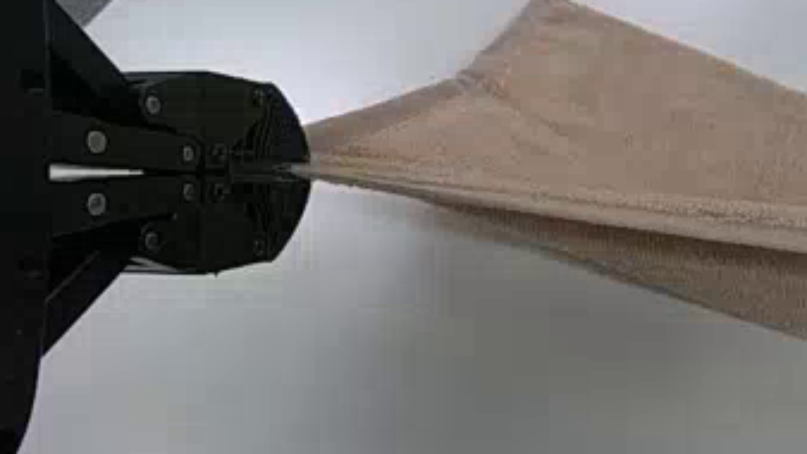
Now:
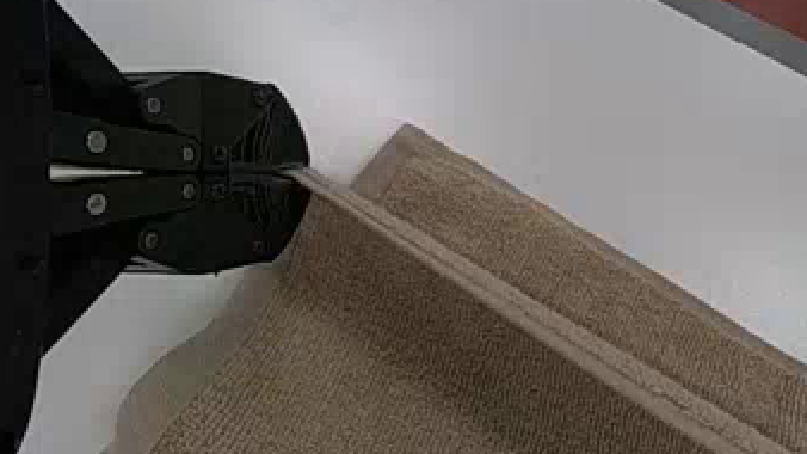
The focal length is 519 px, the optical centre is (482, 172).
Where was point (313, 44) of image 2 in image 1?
out of view
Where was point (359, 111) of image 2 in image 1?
out of view
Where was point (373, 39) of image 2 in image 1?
out of view
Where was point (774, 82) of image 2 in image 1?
out of view
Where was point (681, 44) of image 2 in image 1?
out of view
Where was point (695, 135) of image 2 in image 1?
out of view
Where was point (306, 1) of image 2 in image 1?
out of view
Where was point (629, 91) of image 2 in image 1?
out of view
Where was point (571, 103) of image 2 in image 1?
out of view
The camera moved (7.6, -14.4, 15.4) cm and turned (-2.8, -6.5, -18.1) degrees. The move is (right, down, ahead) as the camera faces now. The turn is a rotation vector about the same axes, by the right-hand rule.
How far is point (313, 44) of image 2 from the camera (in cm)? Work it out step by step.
Match in image 1: out of view, so can't triangulate
Estimated depth ≈ 26.6 cm
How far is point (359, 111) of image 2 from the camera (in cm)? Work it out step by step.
Match in image 1: out of view, so can't triangulate
Estimated depth ≈ 25.1 cm
